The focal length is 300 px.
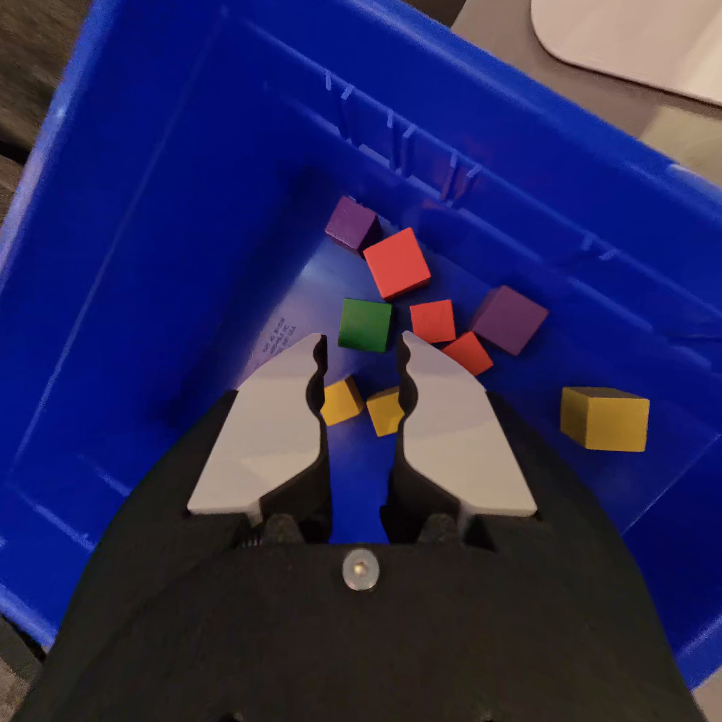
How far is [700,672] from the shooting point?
4.81 inches

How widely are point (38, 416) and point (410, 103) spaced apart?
179 mm

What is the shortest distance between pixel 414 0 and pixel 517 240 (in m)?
0.151

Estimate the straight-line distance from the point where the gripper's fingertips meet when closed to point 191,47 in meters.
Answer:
0.113

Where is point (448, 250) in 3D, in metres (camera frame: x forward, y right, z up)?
(0.154, 0.044, 0.056)

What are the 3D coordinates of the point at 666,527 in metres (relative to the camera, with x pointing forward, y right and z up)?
(0.154, 0.155, -0.084)

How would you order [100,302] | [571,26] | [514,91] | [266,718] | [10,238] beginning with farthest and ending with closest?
[571,26] > [100,302] > [10,238] > [514,91] > [266,718]

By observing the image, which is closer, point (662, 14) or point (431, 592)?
point (431, 592)

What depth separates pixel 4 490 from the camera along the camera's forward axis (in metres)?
0.126

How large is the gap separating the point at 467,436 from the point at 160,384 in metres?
0.177

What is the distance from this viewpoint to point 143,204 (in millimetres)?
111

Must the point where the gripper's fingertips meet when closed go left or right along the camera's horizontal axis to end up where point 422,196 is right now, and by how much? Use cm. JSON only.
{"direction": "right", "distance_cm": 2.4}

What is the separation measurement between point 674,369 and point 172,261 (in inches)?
8.59

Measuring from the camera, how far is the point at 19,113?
126.0cm

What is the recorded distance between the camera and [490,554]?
5.1 cm

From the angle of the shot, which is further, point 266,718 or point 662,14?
point 662,14

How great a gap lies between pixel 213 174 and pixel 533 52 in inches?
6.58

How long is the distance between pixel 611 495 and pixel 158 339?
25.7cm

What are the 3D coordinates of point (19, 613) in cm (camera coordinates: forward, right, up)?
(10.4, -11.7, -8.6)

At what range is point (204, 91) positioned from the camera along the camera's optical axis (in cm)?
10.4

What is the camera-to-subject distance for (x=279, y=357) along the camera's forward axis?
108 mm

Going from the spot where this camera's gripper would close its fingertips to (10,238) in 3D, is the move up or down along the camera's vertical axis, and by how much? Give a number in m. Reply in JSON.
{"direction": "up", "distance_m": 0.025}

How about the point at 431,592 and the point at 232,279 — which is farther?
the point at 232,279

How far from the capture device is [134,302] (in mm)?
131

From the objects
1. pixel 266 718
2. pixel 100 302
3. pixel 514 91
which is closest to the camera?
pixel 266 718

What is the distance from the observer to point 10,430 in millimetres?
118

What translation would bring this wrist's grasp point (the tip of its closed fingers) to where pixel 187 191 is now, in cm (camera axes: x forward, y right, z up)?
(-2.2, -7.0, 5.7)
